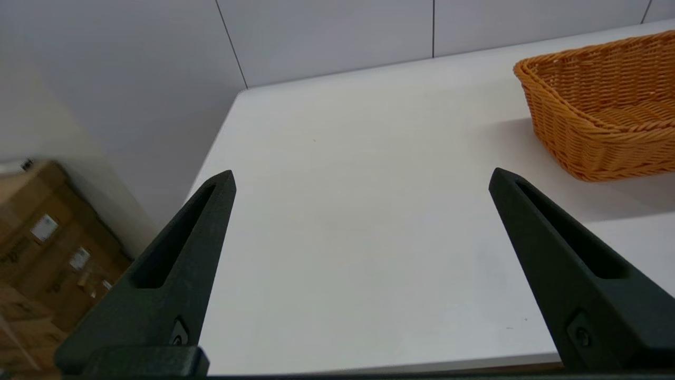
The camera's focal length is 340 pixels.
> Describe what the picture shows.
Two dark gripper fingers reach over a white tabletop with a woven basket on its right side, while cardboard boxes sit off to the left.
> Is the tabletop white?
Yes, the tabletop is white.
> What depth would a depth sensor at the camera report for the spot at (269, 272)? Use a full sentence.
The camera sees the spot at (269, 272) at a depth of 35 cm.
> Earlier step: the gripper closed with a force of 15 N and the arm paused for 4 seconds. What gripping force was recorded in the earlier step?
The recorded gripping force was 15 N.
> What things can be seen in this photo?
Wicker basket, white table, cardboard boxes, gripper fingers
